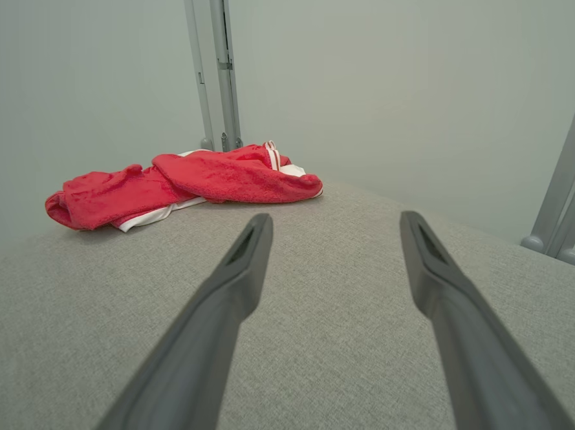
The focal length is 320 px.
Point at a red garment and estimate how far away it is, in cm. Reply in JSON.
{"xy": [236, 175], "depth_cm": 42.9}
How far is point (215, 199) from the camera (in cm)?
43.2
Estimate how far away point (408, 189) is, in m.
0.79
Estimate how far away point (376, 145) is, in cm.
80.4
